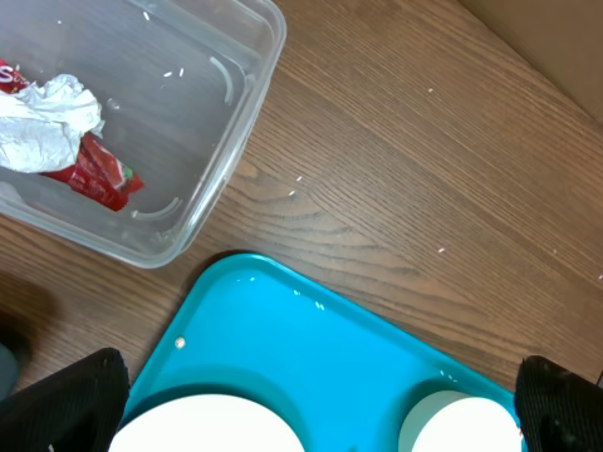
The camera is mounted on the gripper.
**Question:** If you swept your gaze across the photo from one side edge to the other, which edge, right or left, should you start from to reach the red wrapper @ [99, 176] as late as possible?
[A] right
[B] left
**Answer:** [A]

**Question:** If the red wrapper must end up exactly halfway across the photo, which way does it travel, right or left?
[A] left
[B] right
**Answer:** [B]

